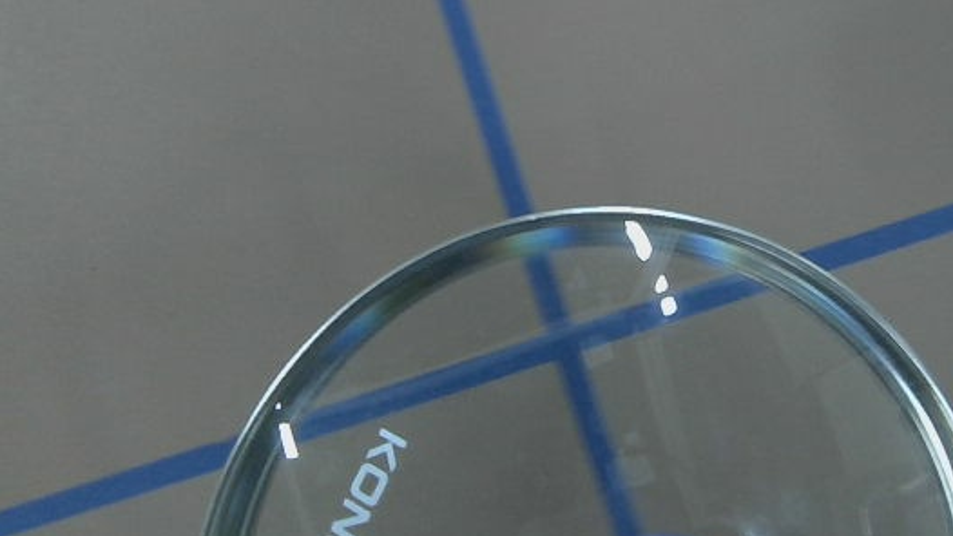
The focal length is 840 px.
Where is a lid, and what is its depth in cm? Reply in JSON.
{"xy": [587, 406], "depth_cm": 30.6}
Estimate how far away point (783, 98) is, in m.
0.337
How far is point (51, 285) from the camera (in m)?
0.329
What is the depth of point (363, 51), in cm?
34.0
